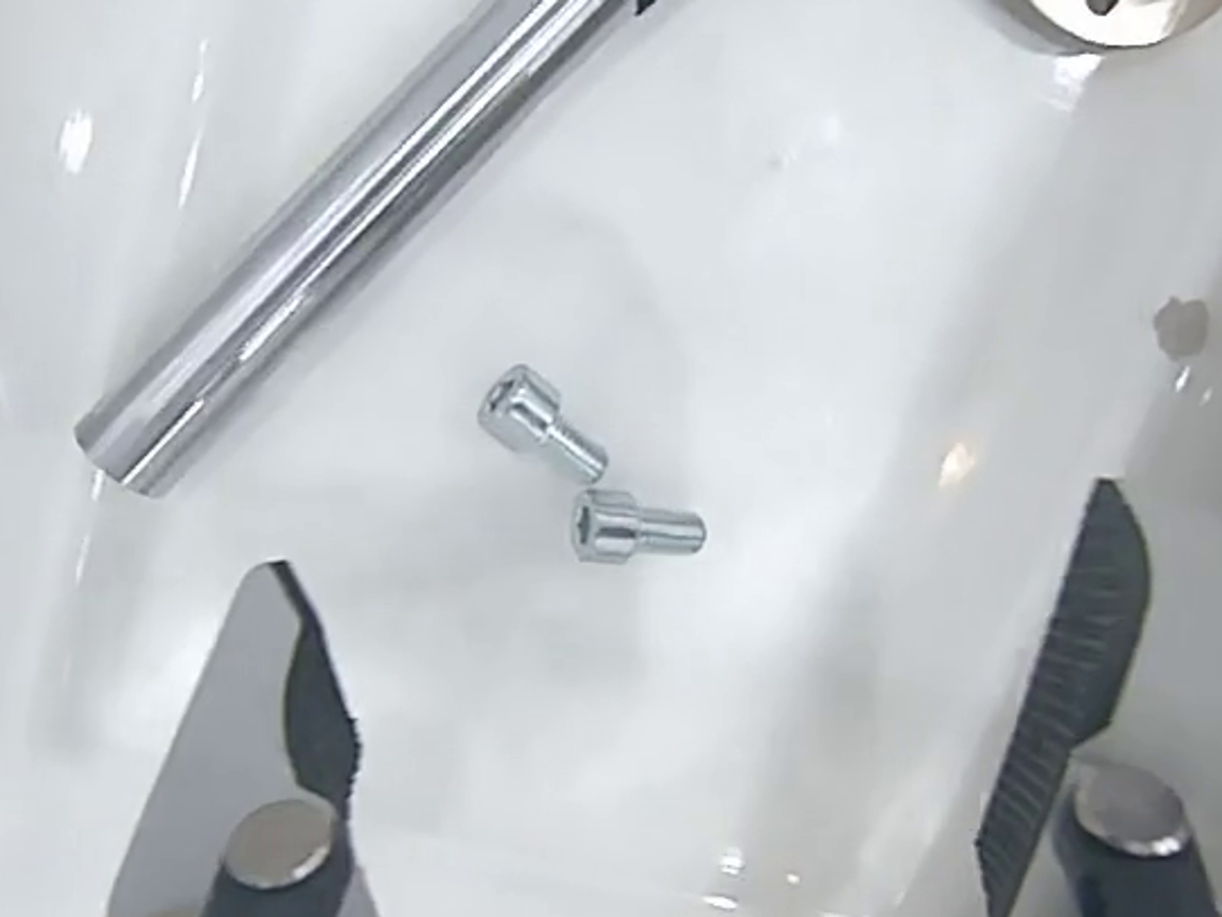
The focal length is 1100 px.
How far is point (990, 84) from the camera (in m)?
0.188
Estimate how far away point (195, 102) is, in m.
0.164
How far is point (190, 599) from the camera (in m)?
0.183
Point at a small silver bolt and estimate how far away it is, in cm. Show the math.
Position in the image: (518, 416)
Edges: (493, 382), (590, 480)
Apparent size = √((590 - 493)² + (480 - 382)²) = 138 px
Real size ≈ 2.4 cm
Distance from the camera = focal length × real size / apparent size = 1100 × 2.4 / 138 = 19.1 cm
